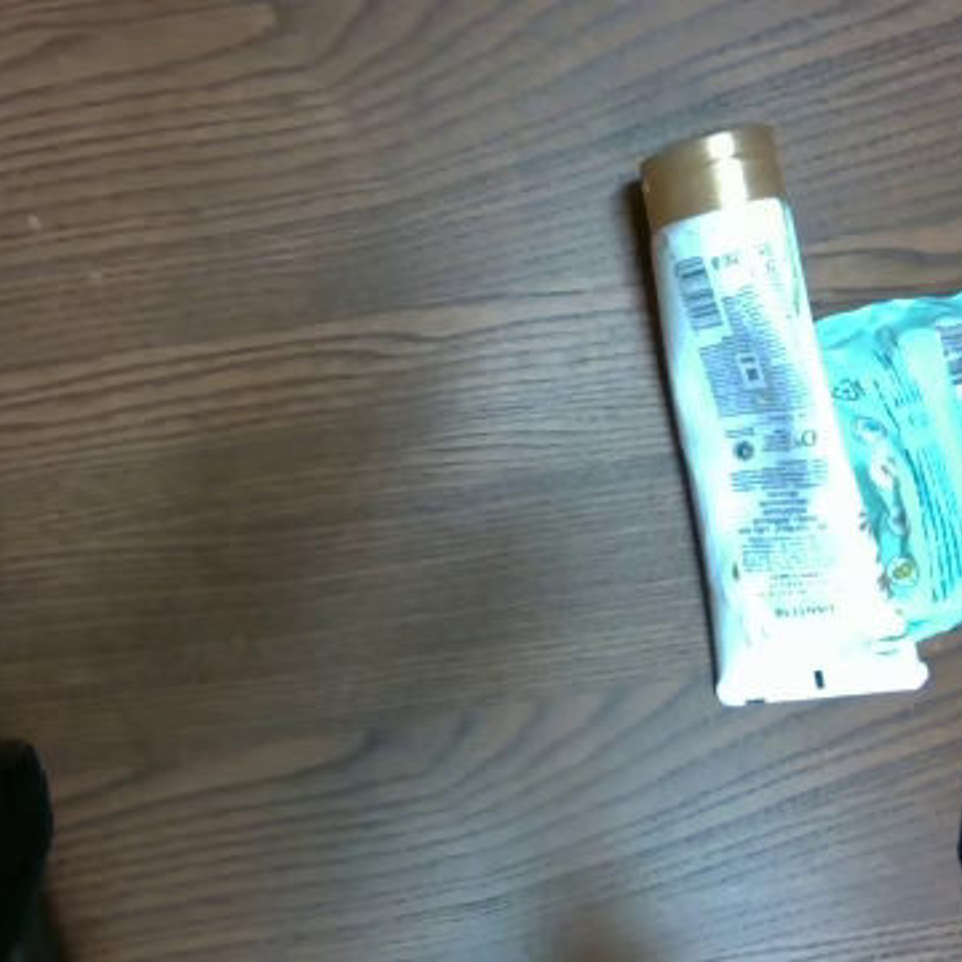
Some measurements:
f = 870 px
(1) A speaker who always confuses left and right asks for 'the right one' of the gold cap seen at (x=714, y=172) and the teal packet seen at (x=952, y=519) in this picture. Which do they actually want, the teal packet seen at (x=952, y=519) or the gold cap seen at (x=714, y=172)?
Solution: the gold cap
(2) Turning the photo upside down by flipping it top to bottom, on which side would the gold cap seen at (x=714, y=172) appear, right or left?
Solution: right
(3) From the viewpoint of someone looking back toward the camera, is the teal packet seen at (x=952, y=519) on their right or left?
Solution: left
